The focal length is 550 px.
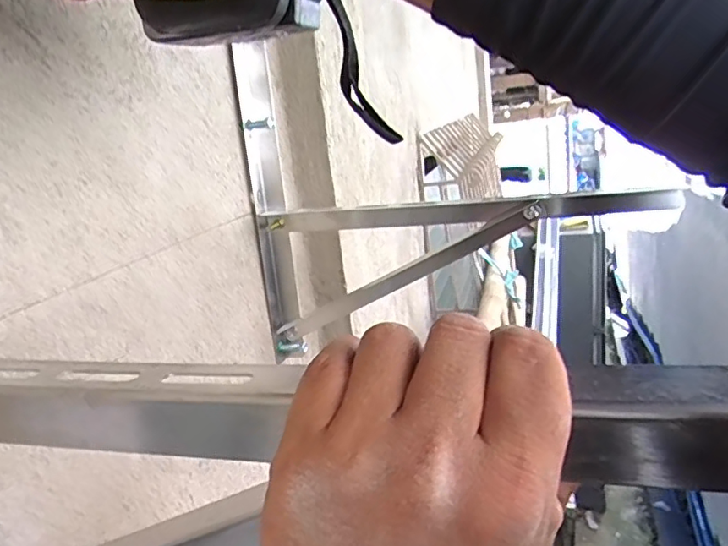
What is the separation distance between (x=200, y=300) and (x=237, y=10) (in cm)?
30.8

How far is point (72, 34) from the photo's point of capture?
0.407 m

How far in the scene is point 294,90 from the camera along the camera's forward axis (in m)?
0.730

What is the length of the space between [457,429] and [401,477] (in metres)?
0.021

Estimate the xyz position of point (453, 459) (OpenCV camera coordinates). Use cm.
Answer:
(2.5, 5.2, 15.5)

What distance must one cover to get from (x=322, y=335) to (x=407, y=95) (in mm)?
782

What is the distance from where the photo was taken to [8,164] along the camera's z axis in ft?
1.170

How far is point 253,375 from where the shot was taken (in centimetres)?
22.3

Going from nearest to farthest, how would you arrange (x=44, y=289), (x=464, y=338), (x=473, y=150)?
1. (x=464, y=338)
2. (x=44, y=289)
3. (x=473, y=150)

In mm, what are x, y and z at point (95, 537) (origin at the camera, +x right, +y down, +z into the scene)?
(-202, 199, 417)

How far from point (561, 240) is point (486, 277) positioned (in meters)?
1.170

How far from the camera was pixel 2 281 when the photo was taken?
1.149ft

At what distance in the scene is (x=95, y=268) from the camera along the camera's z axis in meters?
0.423

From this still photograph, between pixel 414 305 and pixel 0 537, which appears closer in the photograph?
pixel 0 537

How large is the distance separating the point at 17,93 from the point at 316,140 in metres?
0.421

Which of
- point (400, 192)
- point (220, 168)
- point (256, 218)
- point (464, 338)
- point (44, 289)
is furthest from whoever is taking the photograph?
point (400, 192)

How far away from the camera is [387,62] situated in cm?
124.2

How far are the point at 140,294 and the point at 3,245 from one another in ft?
0.430

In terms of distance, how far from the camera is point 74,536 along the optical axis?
0.397 m

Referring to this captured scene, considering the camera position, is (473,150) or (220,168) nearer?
(220,168)

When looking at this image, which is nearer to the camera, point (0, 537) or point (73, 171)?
point (0, 537)

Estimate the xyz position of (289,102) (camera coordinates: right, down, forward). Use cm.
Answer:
(-9.8, -22.5, 73.4)

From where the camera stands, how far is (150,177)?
19.13 inches
